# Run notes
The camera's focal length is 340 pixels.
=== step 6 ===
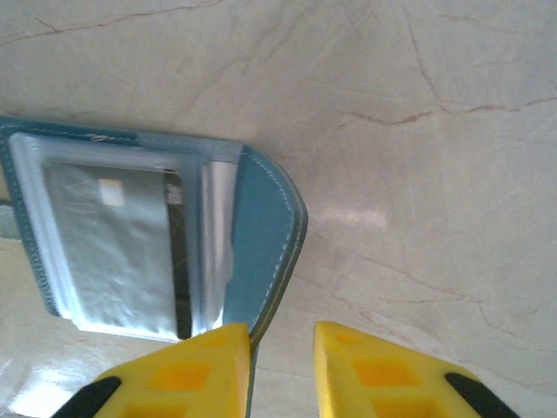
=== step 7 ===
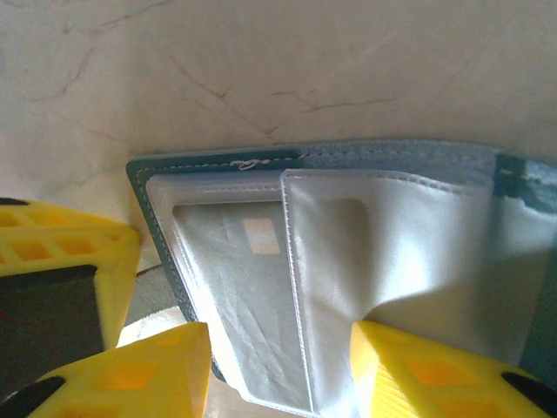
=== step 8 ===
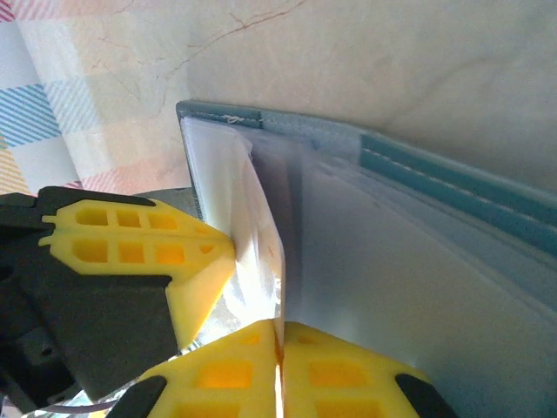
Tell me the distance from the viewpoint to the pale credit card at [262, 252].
about 112 mm
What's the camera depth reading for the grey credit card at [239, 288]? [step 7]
about 107 mm
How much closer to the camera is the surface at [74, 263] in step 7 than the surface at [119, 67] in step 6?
29 mm
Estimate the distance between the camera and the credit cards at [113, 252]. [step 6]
about 150 mm
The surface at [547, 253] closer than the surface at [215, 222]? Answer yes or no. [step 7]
yes
